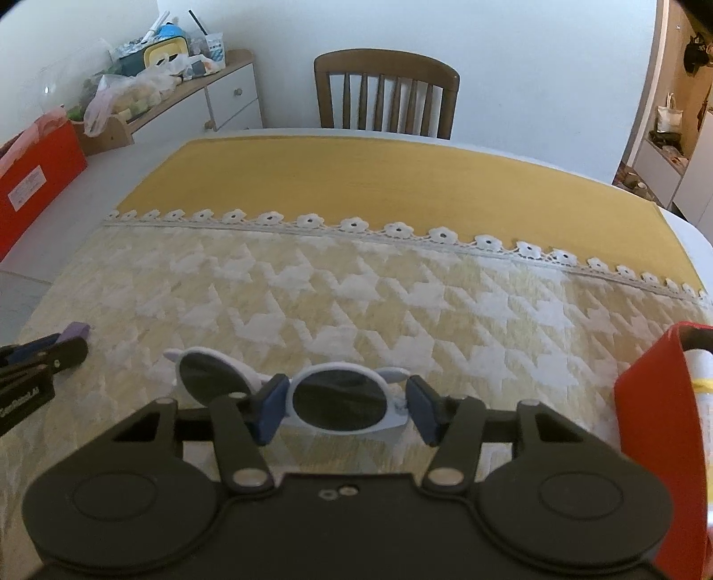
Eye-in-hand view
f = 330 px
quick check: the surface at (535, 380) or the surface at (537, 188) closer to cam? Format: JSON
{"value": "surface at (535, 380)"}
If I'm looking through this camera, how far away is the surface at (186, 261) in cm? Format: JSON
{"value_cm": 23.8}
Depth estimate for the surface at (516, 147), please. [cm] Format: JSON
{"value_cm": 90.1}
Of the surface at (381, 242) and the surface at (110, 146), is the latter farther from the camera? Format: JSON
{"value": true}
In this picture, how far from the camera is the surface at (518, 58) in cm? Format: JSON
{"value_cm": 66.9}
